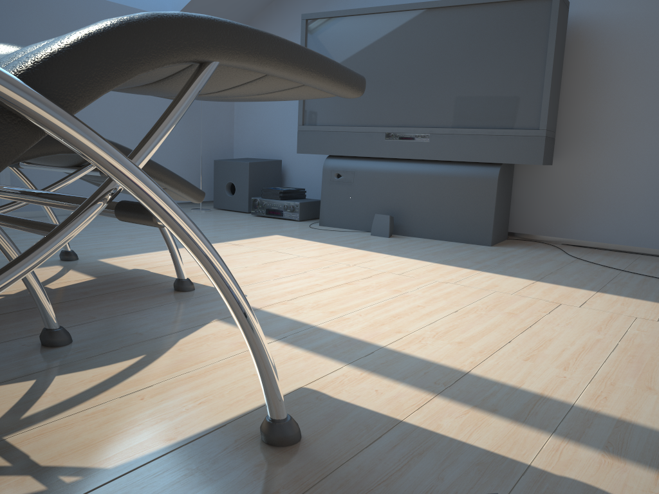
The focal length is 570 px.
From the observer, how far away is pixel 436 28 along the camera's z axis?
137 inches

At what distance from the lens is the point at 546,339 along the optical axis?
5.50 feet

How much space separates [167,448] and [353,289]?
1282 mm

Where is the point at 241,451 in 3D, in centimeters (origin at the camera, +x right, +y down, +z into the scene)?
(-15, 35, 99)

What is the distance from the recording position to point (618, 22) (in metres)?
3.31

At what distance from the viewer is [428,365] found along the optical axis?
1.43m

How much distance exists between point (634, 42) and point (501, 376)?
9.02ft

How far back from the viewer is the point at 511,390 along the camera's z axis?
1302mm

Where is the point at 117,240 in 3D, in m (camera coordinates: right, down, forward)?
(-1.13, -0.03, 3.04)

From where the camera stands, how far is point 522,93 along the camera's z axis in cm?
327

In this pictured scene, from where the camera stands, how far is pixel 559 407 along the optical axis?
48.1 inches

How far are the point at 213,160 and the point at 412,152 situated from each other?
2090 mm

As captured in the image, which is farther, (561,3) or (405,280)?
(561,3)

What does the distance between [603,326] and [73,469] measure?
1.60m

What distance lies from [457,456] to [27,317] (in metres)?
1.31

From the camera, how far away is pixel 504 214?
361 centimetres

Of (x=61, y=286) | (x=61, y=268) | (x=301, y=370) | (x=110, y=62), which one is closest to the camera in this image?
(x=110, y=62)

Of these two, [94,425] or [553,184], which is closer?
[94,425]

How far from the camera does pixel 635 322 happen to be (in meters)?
1.90

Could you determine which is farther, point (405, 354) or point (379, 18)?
point (379, 18)

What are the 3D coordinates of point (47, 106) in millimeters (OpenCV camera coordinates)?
(-298, -149, 604)

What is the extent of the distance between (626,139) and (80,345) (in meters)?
3.16

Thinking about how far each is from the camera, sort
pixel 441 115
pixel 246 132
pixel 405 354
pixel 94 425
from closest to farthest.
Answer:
pixel 94 425, pixel 405 354, pixel 441 115, pixel 246 132
